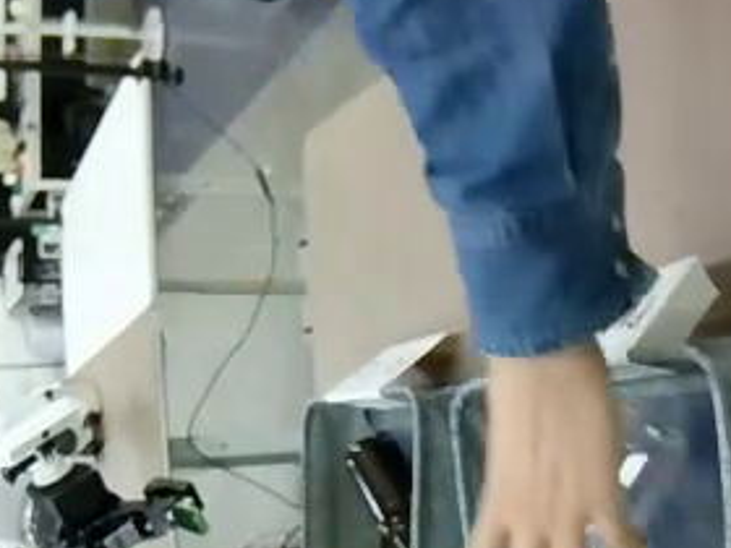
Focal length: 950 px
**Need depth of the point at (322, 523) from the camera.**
1.03 m

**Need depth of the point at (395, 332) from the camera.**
1.03 m

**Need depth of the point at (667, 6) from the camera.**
0.67 m

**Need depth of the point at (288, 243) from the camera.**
2.94 m

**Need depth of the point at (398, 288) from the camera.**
1.04 m

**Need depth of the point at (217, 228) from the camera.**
2.90 m

